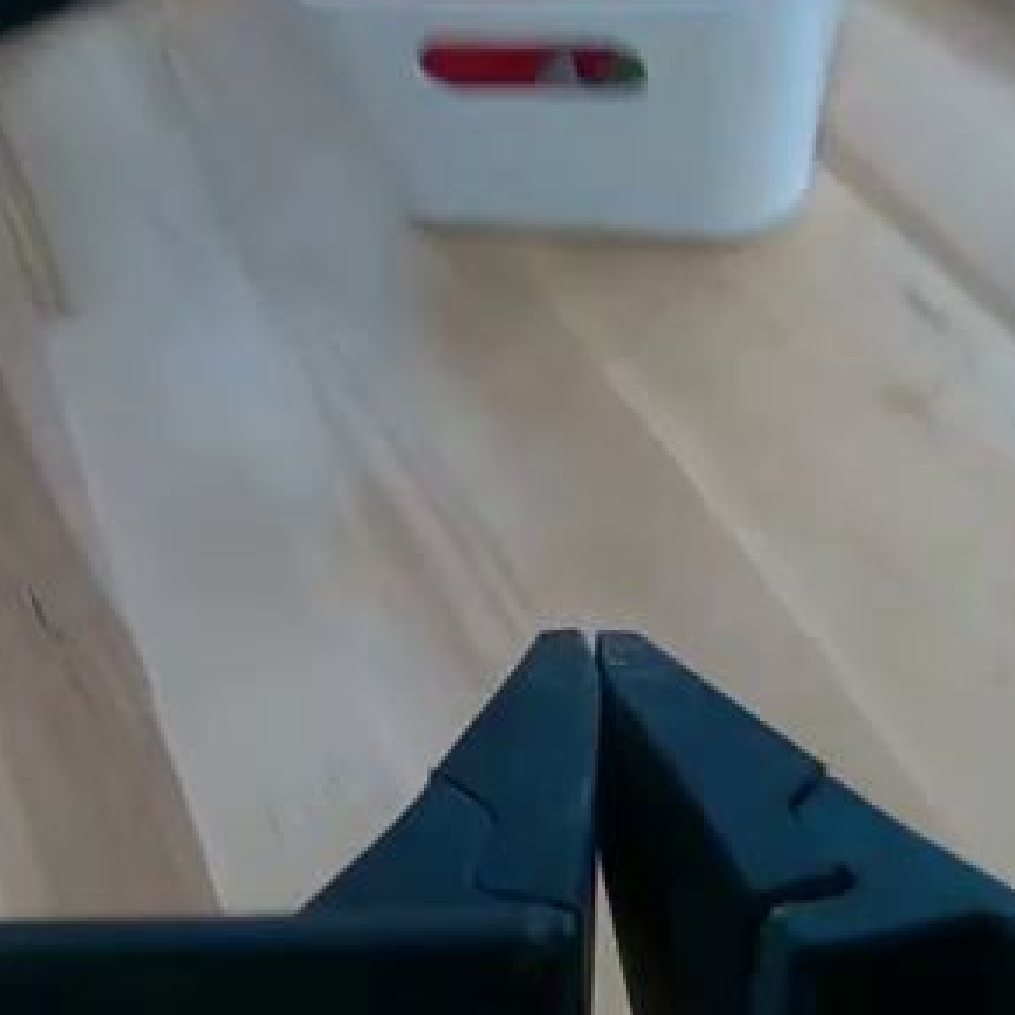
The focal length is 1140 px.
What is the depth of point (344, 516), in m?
0.283
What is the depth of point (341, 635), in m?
0.264
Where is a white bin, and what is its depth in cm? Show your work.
Position in the image: (670, 155)
Edge pixels: (337, 60), (830, 44)
Size in the image = √((830 - 337)² + (60 - 44)²) = 493 px
Actual size ≈ 12.2 cm
Depth = focal length × actual size / size in the image = 1140 × 12.2 / 493 = 28.2 cm
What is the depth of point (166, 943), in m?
0.035
